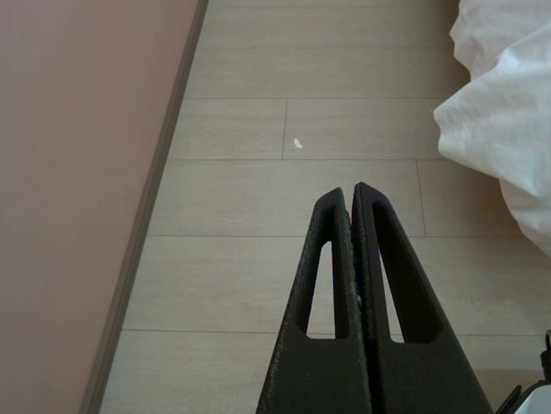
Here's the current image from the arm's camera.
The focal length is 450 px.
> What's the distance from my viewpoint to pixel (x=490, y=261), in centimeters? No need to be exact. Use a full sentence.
Pixel (x=490, y=261) is at a depth of 81cm.
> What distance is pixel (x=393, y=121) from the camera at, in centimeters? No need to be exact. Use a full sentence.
Pixel (x=393, y=121) is at a depth of 105cm.
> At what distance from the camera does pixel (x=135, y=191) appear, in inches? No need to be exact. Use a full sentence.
From the lens, pixel (x=135, y=191) is about 35in away.
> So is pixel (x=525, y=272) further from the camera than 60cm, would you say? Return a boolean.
true
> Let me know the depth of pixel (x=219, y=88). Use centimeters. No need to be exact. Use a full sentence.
Seen from the camera, pixel (x=219, y=88) lies at a depth of 116cm.
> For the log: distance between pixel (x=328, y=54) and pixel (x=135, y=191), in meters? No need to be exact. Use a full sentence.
The distance of pixel (x=328, y=54) from pixel (x=135, y=191) is about 0.64m.
